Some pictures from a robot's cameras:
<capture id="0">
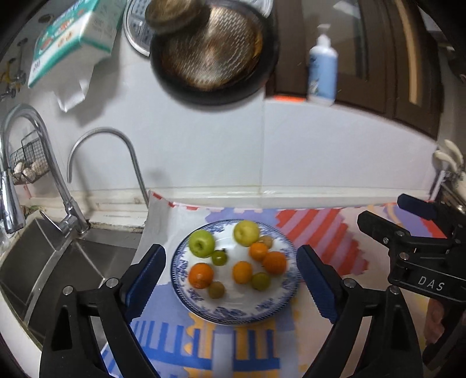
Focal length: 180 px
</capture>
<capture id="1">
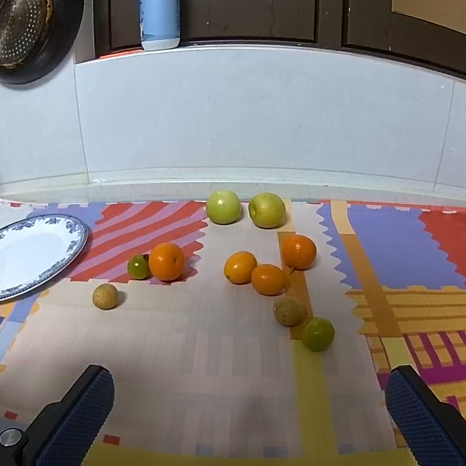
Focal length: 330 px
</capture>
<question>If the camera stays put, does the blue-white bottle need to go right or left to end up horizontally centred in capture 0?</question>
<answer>left</answer>
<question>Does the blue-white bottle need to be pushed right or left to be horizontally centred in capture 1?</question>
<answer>right</answer>
